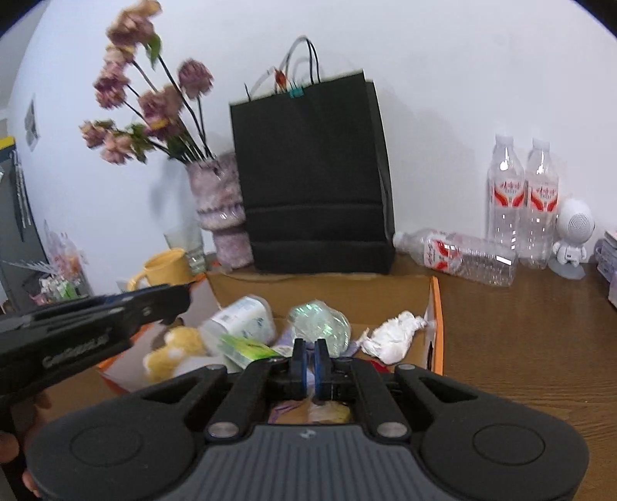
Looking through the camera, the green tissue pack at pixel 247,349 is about twenty-six centimetres away.
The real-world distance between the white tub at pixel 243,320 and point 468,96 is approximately forty-nine centimetres.
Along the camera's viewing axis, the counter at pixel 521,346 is twenty-six centimetres out.
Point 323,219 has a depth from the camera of forty-six centimetres.
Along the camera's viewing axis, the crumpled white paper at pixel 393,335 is twenty-nine centimetres out.
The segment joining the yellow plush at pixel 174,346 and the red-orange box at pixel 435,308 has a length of twenty-eight centimetres.
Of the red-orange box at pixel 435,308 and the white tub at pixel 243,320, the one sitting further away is the white tub.
